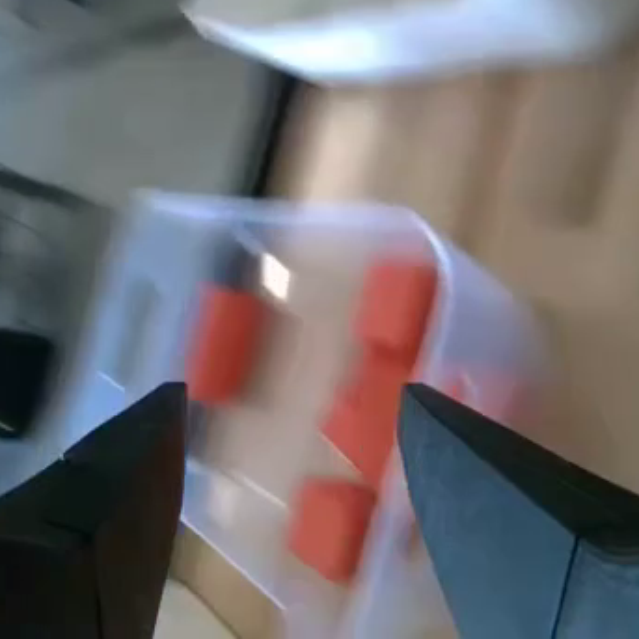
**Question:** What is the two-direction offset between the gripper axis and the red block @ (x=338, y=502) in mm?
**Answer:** Shift it 23 mm right and 90 mm down.

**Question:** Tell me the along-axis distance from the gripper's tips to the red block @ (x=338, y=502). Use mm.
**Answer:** Roughly 92 mm ahead of the tips.

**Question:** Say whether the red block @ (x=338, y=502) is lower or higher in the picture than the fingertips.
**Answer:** The red block @ (x=338, y=502) is lower in the picture.

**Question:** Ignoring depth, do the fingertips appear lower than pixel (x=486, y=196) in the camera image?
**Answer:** Yes.

